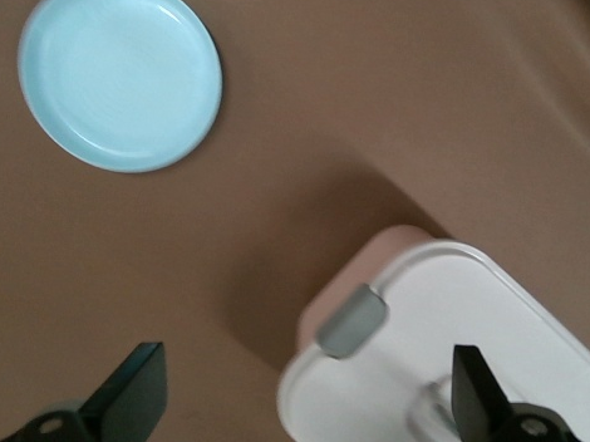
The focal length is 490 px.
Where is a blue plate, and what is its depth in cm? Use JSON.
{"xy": [118, 63], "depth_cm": 47.6}
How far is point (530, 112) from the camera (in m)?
0.550
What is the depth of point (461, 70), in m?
0.530
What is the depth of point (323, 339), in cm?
40.7
